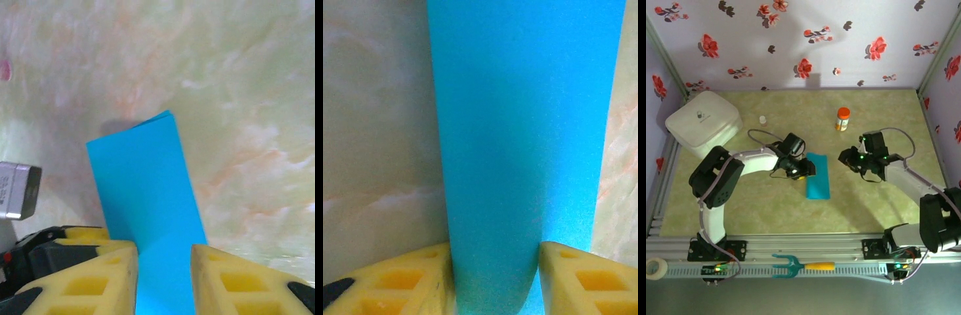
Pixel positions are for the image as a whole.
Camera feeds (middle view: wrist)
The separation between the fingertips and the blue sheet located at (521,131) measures 4 cm.
